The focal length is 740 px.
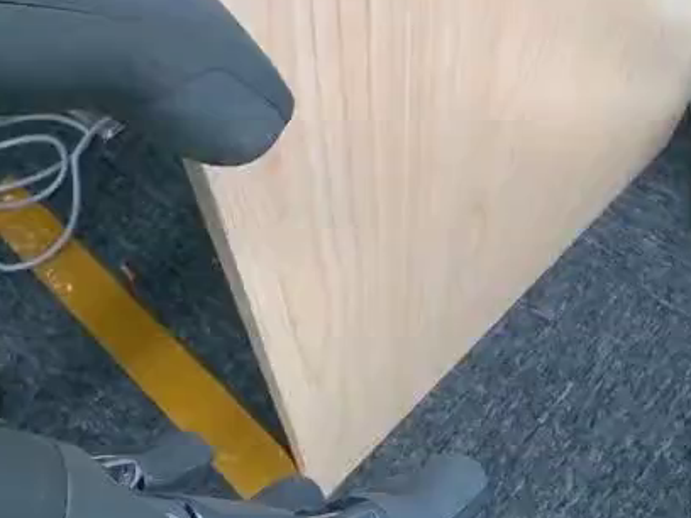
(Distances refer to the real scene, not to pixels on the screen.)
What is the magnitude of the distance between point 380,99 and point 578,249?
56.0 centimetres

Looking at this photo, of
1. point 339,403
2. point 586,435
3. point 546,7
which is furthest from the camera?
point 586,435

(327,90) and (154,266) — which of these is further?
(154,266)

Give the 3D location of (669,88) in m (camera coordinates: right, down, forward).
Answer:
(0.306, -0.161, 0.724)

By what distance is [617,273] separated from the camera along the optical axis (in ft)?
2.662

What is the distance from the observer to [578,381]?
2.458 feet

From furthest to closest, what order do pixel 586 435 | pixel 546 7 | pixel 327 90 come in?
pixel 586 435 > pixel 546 7 > pixel 327 90

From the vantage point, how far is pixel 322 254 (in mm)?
376

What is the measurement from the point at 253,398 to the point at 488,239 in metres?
0.325

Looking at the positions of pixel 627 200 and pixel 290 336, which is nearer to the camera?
pixel 290 336

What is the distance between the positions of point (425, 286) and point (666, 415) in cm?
34.5

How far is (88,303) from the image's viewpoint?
0.831 meters

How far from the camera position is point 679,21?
1.978 ft

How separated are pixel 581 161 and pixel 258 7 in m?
0.476

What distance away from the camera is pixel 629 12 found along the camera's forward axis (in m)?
0.506

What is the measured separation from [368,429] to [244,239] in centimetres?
39.0

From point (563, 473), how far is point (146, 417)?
0.423 meters

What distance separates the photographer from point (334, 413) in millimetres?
556

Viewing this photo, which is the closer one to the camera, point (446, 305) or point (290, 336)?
point (290, 336)

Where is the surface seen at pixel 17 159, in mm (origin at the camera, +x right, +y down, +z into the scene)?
(-429, -129, 932)

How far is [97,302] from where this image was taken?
83.2cm

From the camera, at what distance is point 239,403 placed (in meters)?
0.767

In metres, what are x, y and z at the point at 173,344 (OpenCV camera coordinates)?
(-0.193, 0.096, 0.804)
